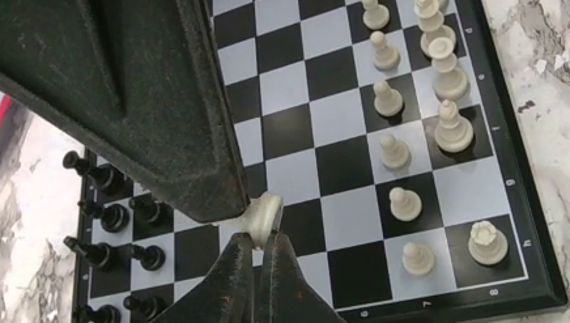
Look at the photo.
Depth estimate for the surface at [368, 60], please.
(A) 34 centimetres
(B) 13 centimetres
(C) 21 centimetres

A

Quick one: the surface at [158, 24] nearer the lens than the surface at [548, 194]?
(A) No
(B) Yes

B

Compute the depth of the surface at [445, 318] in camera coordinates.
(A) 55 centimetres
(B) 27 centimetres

B

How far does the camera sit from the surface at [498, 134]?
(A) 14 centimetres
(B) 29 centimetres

B

